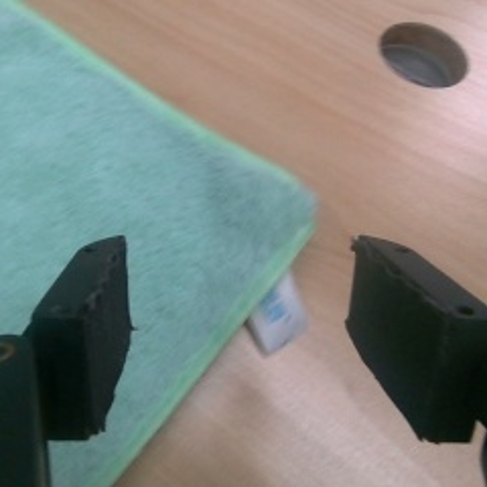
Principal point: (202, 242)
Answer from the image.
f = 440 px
Write the position of the white tag relative to the camera as x, y, z, in inches, using the axes x right, y down, z forward.

(1.2, 1.2, 6.7)

